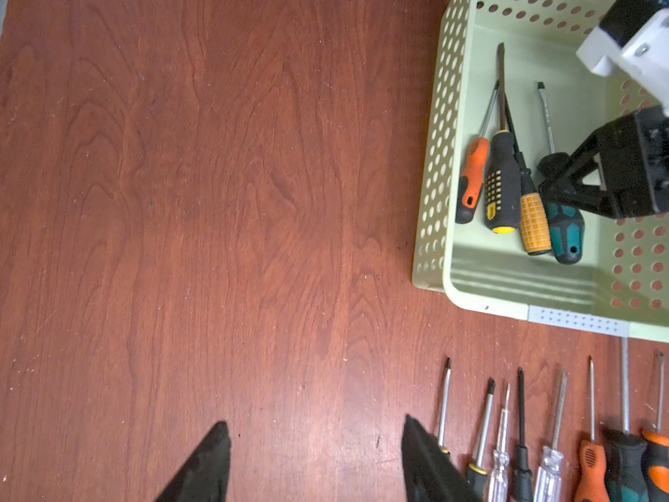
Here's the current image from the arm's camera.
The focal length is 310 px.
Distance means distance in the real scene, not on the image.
### Can you measure point (211, 225) to point (451, 3)?
0.31 m

### Can you measure point (475, 36) to point (431, 420)?
0.38 m

### Can you measure point (270, 378) to point (630, 66)?
0.34 m

### How far does point (451, 3) lie from the point of view of this shot?
0.31 m

